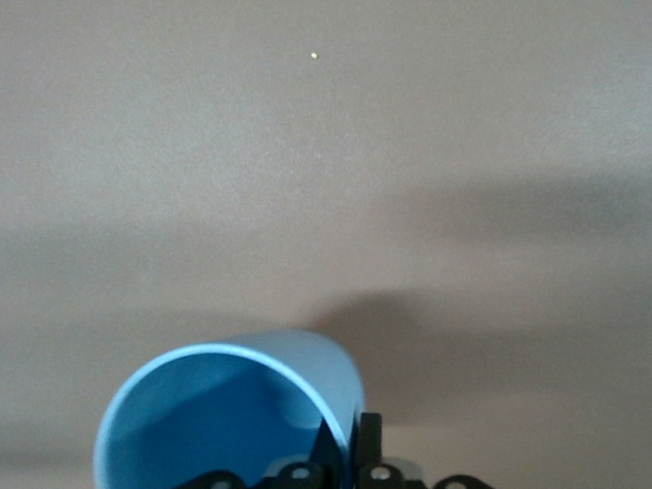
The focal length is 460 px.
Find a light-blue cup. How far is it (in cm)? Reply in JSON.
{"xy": [224, 427], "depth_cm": 19.9}
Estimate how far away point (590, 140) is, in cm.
22.1
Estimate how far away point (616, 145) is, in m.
0.221
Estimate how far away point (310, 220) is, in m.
0.236
